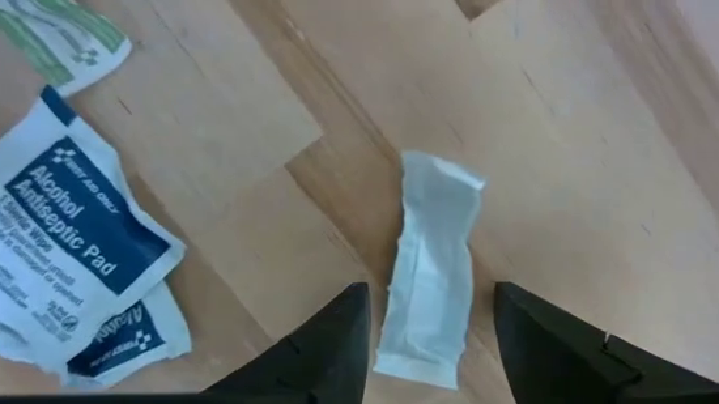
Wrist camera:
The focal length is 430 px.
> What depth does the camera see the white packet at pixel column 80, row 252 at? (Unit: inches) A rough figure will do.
4
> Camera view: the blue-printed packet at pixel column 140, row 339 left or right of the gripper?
left
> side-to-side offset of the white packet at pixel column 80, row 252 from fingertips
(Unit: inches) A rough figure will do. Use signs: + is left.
3
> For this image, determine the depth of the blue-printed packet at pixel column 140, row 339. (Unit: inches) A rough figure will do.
4
